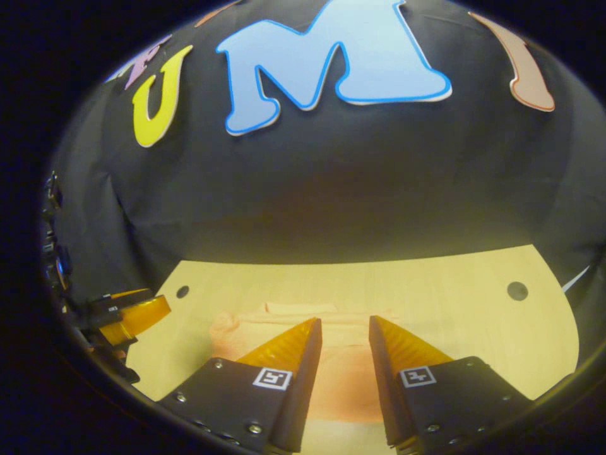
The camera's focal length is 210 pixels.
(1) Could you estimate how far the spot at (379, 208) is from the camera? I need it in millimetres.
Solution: 351 millimetres or so.
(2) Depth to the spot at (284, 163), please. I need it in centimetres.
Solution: 33.9 centimetres, roughly.
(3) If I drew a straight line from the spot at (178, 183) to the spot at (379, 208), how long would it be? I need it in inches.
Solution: Somewhere around 19.1 inches.
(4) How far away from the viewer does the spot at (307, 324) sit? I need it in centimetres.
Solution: I'd say 13.1 centimetres.
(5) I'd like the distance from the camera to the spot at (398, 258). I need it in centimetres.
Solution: Approximately 42.9 centimetres.
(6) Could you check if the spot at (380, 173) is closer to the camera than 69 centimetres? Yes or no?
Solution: yes
